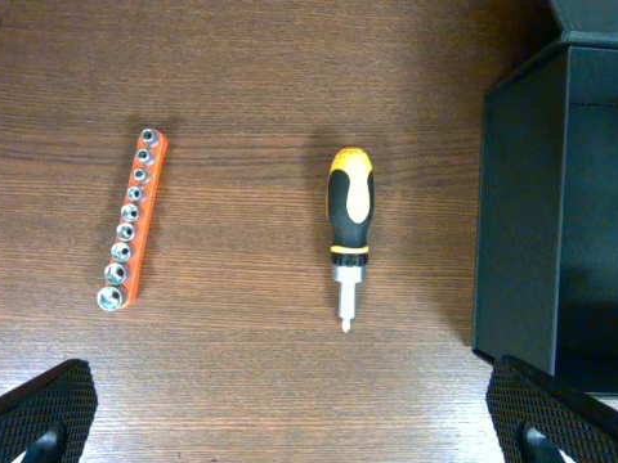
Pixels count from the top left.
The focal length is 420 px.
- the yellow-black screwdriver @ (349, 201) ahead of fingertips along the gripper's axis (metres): 0.17
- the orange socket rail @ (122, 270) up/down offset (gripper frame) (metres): down by 0.07
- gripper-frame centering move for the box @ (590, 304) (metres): right by 0.21, down by 0.10
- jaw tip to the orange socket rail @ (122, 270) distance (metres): 0.21
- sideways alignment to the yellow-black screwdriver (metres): right by 0.03
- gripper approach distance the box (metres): 0.17
